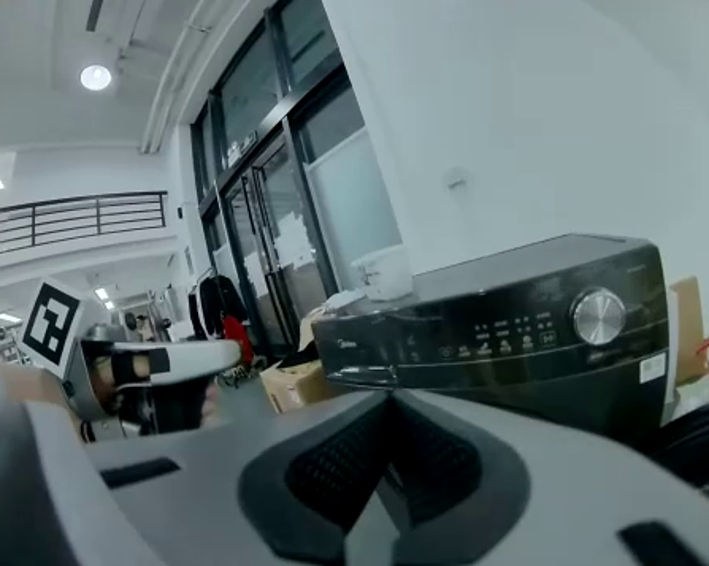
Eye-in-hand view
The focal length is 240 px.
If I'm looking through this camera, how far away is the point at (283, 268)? About 2564 millimeters
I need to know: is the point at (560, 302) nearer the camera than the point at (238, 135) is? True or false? True
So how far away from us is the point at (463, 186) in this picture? About 1004 millimeters
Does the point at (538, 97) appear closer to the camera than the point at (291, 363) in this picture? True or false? True
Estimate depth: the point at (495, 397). About 274 millimeters
